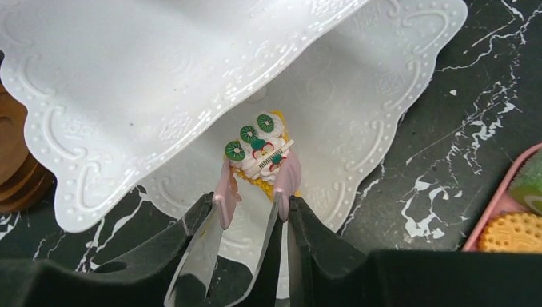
Input: What's the z-distance of pixel (x=3, y=30) from the camera?
(a) 0.187m
(b) 0.088m
Output: (a) 0.187m
Input: How far does pixel (x=105, y=81) sit from pixel (x=217, y=58)?
(a) 0.085m
(b) 0.058m
Output: (b) 0.058m
Input: Let me know the depth of pixel (x=315, y=35).
(a) 0.045m
(b) 0.129m
(c) 0.076m
(d) 0.218m
Output: (b) 0.129m
Input: How far into the scene is pixel (x=325, y=66), counting from the camera?
(a) 0.288m
(b) 0.520m
Output: (a) 0.288m
Input: Say the depth of pixel (x=217, y=58).
(a) 0.359m
(b) 0.232m
(c) 0.556m
(d) 0.150m
Output: (d) 0.150m
Input: depth of pixel (x=176, y=23)
(a) 0.083m
(b) 0.168m
Output: (b) 0.168m
Input: How far is pixel (x=86, y=132) from where the picture was taken?
(a) 0.430m
(b) 0.156m
(c) 0.259m
Output: (b) 0.156m
Input: What distance separates pixel (x=105, y=81) from the camera?
(a) 0.166m
(b) 0.424m
(c) 0.104m
(d) 0.265m
Output: (a) 0.166m
